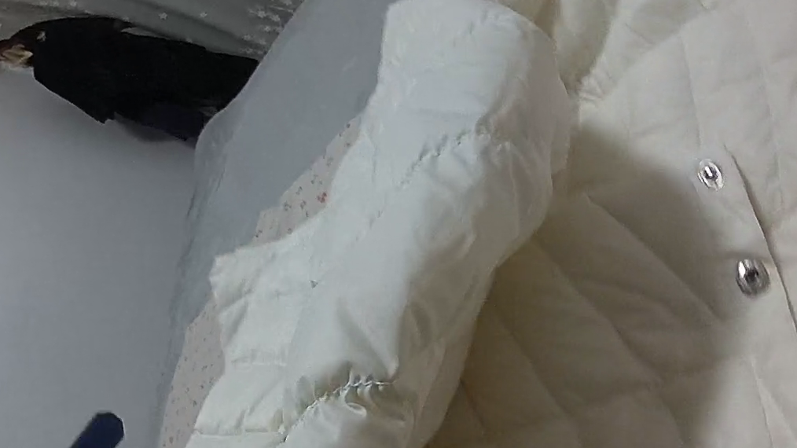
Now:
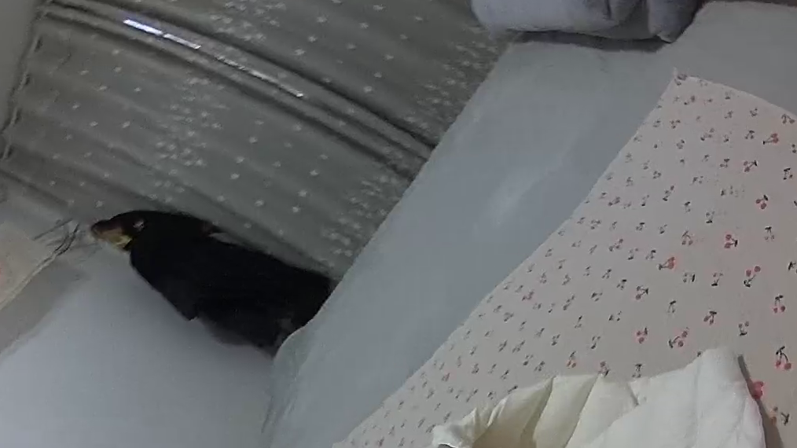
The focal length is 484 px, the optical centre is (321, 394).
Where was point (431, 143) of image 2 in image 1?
out of view
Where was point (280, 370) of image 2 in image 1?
[203, 155]
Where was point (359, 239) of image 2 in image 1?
[289, 13]
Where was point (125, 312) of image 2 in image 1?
[34, 128]
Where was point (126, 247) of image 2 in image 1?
[29, 61]
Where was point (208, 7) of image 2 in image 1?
out of view
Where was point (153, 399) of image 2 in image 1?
[71, 212]
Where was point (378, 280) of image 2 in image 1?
[314, 30]
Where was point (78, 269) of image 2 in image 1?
out of view
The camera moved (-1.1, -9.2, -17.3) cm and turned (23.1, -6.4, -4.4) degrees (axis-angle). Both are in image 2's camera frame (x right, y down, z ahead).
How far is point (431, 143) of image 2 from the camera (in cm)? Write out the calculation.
Match in image 1: out of view, so can't triangulate
Estimated depth ≈ 197.7 cm
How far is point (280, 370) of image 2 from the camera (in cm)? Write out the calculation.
Match in image 1: (203, 155)
Lens distortion: too large to triangulate
Estimated depth ≈ 168.8 cm
